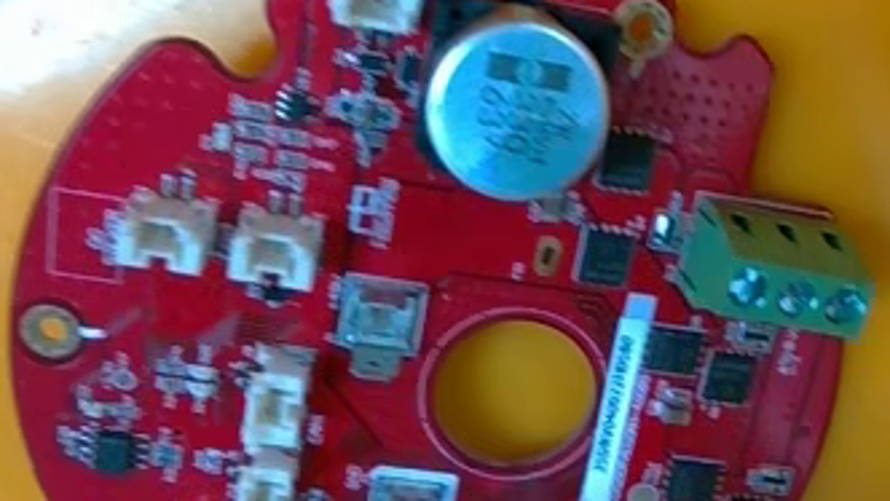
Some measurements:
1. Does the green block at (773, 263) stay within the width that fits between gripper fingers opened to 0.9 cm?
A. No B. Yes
A.
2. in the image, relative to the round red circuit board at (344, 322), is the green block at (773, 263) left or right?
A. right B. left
A.
